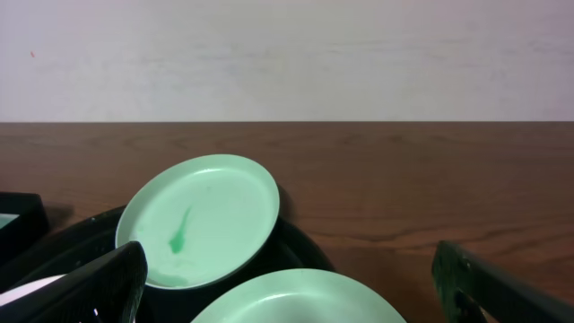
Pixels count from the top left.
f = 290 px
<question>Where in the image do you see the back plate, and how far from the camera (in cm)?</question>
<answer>(x=199, y=220), 33.5 centimetres</answer>
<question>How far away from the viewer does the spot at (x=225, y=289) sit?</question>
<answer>27.2 centimetres</answer>
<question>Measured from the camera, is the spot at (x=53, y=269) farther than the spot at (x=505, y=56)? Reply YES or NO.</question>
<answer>NO</answer>
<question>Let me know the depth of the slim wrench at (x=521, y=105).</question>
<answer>Can't see any slim wrench</answer>
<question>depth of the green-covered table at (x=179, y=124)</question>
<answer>Not found</answer>
